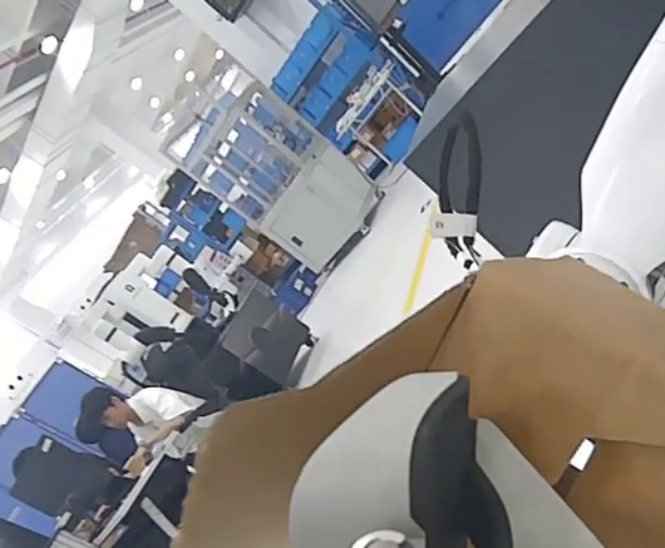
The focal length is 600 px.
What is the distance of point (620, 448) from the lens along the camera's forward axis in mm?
126

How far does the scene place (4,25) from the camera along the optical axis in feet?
23.66

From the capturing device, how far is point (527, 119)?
109.4 cm

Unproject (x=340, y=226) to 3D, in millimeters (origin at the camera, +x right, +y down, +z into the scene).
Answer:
(91, -452, 6243)

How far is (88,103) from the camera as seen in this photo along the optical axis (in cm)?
759.7

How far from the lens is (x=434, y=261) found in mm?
3852

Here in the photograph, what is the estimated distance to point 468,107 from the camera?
1124mm

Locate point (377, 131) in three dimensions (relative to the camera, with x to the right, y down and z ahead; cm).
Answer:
(45.3, -136.3, 634.9)

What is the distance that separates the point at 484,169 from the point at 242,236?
5.28 metres

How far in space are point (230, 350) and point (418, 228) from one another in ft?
5.51

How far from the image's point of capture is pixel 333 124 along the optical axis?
628.7cm

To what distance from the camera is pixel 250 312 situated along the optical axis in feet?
16.63

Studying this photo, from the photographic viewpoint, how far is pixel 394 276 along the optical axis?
4439 mm

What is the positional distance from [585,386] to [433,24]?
21.811ft

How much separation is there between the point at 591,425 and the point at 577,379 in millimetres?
11

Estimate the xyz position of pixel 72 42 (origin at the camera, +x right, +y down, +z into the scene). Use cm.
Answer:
(-261.9, -230.8, 739.3)
